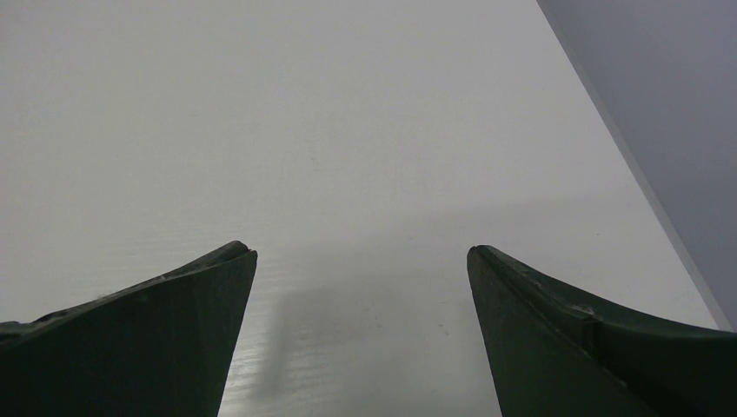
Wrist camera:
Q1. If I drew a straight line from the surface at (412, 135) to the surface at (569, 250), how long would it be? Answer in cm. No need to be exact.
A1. 12 cm

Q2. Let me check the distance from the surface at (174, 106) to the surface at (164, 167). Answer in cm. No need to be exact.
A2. 5 cm

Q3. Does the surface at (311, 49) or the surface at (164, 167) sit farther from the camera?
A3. the surface at (311, 49)

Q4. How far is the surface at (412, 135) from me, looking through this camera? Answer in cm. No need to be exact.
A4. 26 cm

